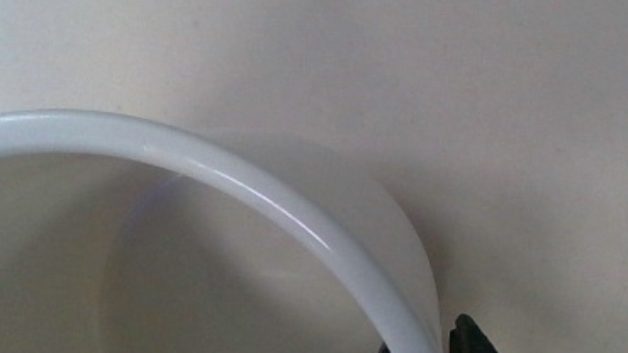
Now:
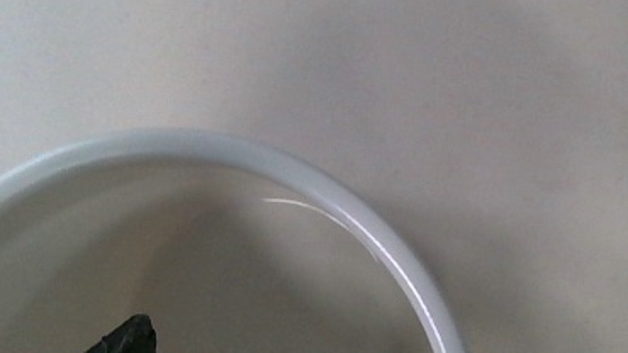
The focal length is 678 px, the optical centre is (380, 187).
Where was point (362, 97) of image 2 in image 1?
[372, 38]
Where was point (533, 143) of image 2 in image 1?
[565, 88]
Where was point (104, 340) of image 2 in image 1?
on the gripper
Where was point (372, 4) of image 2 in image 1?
out of view
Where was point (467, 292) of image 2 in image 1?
[491, 256]
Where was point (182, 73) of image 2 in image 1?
[170, 14]
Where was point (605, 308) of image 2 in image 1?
out of view
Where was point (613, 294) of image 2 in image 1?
out of view
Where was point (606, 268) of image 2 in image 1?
out of view
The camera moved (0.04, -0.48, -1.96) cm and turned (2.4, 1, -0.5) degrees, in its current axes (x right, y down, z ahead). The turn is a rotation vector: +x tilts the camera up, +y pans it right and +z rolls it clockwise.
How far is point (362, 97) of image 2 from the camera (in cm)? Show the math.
Match in image 1: (372, 38)
Lens distortion: small
With the camera's turn undone = (372, 38) rotated by (-2.4, -1, 0.5) degrees = (361, 67)
Parallax in y = 67 − 97 = -30 px
Pixels from centre = 67 − 187 = -120 px
Depth = (focal length × move down − pixels from centre × move ahead) / parallax = (678 × (-0.48) − (-120) × (-1.96)) / (-30) = (-325.44 − 235.2) / (-30) = -560.64 / (-30) = 18.7 cm
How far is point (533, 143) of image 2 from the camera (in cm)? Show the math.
Match in image 1: (565, 88)
Lens distortion: small
With the camera's turn undone = (565, 88) rotated by (-2.4, -1, 0.5) degrees = (552, 119)
Parallax in y = 119 − 143 = -24 px
Pixels from centre = 119 − 187 = -68 px
Depth = (focal length × move down − pixels from centre × move ahead) / parallax = (678 × (-0.48) − (-68) × (-1.96)) / (-24) = (-325.44 − 133.28) / (-24) = -458.72 / (-24) = 19.1 cm
